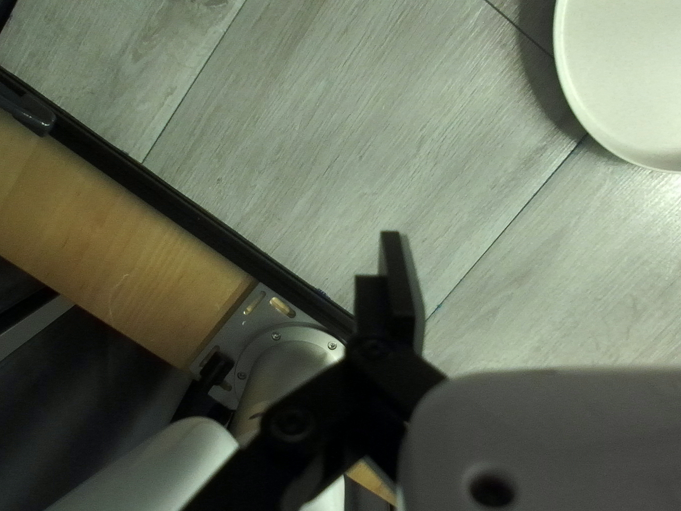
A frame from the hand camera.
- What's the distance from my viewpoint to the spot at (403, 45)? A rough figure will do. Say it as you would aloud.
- forty-five centimetres
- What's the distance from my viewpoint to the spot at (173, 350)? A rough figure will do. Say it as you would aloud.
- forty-eight centimetres
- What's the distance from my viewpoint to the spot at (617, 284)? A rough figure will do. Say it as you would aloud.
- fifty centimetres
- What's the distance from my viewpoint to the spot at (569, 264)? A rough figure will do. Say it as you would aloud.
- forty-nine centimetres
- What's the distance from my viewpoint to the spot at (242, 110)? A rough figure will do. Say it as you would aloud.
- forty-six centimetres
